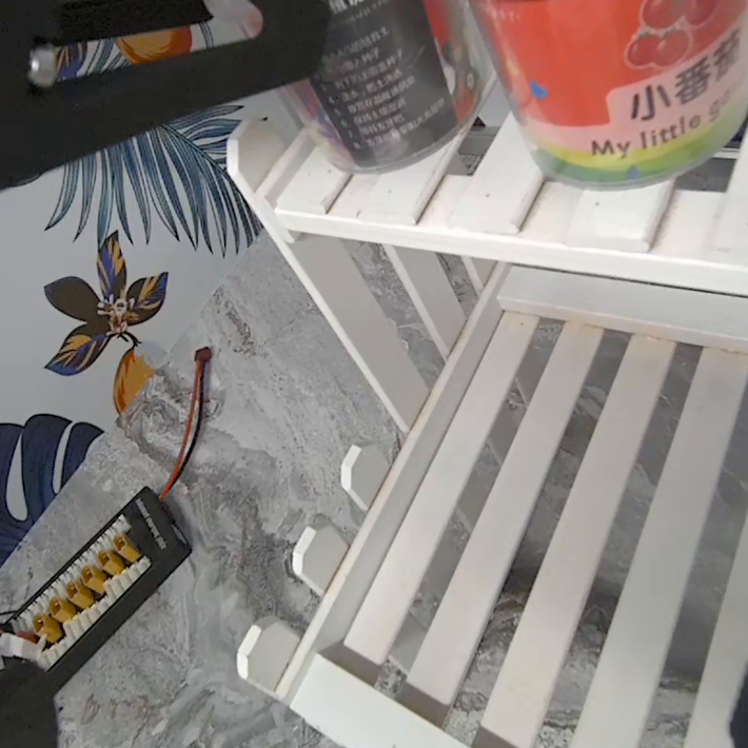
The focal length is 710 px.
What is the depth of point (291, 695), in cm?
26.5
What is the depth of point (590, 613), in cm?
26.3
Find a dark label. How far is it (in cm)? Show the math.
Pixel: (382, 107)
Opposite edges: (310, 87), (438, 45)
Size in pixels = √((438 − 310)² + (87 − 45)²) = 135 px
Actual size ≈ 3.5 cm
Depth = focal length × actual size ÷ size in pixels = 710 × 3.5 ÷ 135 = 18.4 cm
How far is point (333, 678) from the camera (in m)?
0.26
